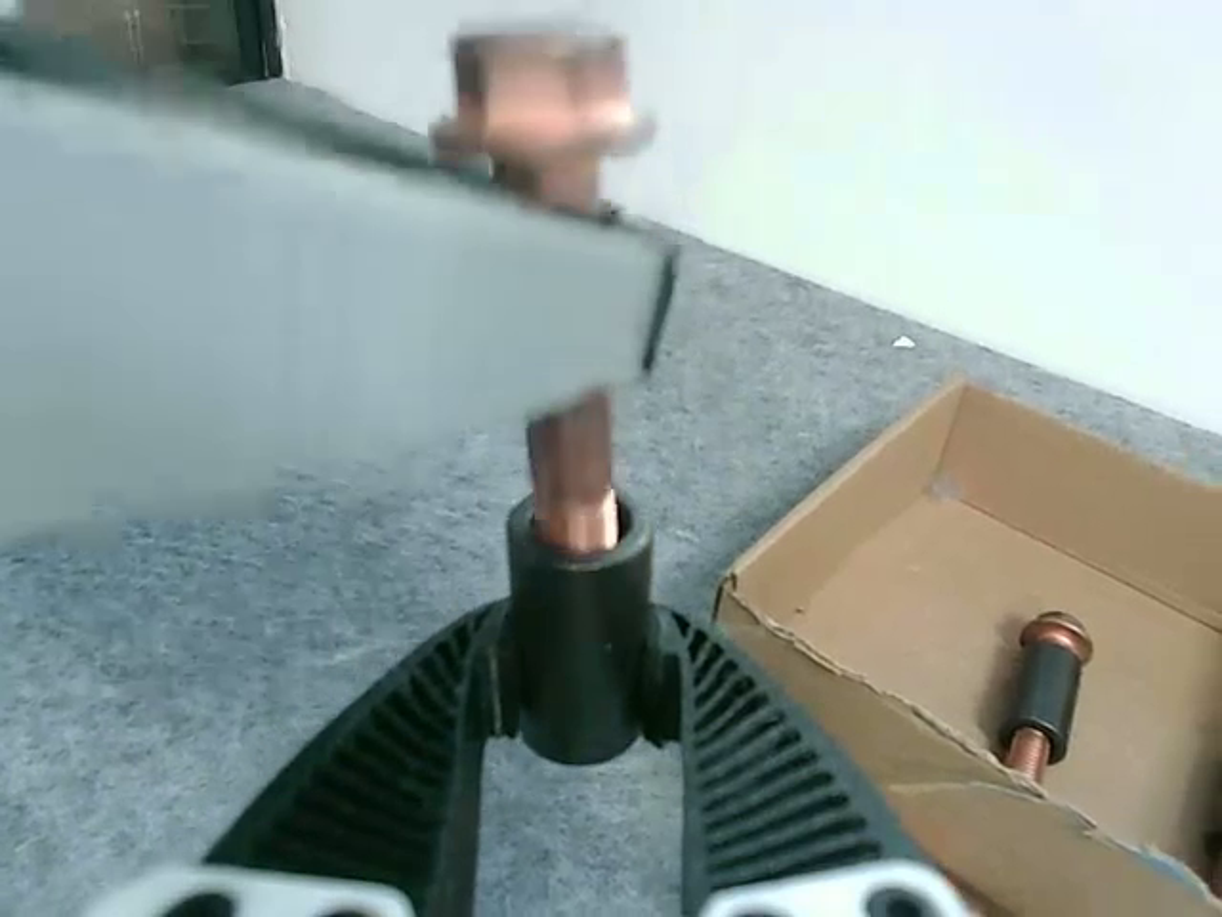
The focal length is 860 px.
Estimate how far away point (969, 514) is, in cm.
34.2
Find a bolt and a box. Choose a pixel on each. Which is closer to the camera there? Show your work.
Bolt: pixel (1054, 640), depth ≈ 26.8 cm
Box: pixel (884, 600), depth ≈ 30.0 cm
Comparison: 26.8 < 30.0
Closer: bolt
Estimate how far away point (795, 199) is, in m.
0.497
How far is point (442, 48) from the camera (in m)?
0.604
